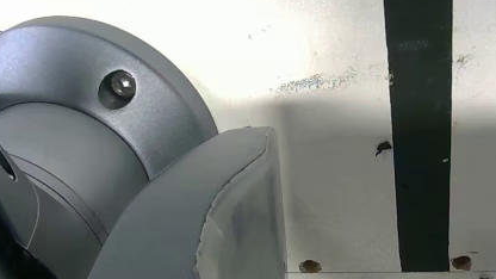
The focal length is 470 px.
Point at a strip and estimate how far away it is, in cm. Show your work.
Pixel: (416, 80)
Endpoints: (389, 79), (451, 79)
Size in pixels = 451 - 389 = 62 px
Real size: about 2.0 cm
Distance = focal length * real size / size in pixels = 470 * 2.0 / 62 = 15.2 cm
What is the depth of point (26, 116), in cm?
14.6
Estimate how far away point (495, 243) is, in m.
0.188
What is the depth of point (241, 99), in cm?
16.9
